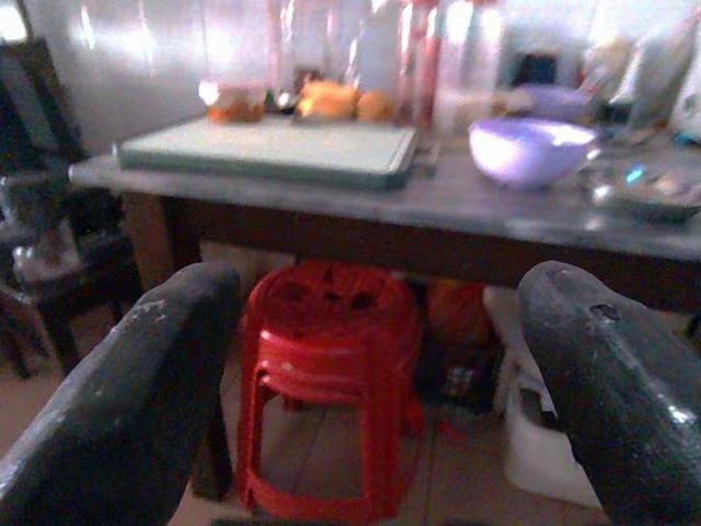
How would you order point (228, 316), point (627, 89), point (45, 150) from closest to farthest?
point (228, 316) < point (627, 89) < point (45, 150)

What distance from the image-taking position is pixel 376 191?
468mm

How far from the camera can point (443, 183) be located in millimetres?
495

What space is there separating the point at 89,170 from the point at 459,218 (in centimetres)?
42.4

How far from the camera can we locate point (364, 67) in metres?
0.912

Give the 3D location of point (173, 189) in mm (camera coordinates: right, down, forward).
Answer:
(-196, -82, 486)

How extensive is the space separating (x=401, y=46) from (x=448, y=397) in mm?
811

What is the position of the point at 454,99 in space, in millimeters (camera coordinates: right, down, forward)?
(148, -241, 649)

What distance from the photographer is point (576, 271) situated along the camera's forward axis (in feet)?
0.300

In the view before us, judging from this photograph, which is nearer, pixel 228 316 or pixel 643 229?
pixel 228 316

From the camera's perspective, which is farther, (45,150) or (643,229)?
(45,150)

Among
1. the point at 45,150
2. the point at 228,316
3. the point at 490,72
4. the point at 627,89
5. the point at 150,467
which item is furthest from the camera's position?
the point at 45,150

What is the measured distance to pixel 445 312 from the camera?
1.031 metres

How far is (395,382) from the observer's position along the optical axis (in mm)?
686

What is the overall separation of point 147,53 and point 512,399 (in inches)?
48.00

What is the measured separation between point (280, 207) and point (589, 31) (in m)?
0.792

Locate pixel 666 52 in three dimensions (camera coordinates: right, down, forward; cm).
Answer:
(59.9, -40.4, 84.1)

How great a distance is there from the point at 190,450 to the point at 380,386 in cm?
62.5

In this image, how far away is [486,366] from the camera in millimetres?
1046

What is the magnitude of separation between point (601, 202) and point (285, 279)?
524 millimetres

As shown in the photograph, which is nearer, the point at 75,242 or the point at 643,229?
the point at 643,229

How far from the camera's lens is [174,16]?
107.9 centimetres

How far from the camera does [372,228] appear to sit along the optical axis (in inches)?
17.65
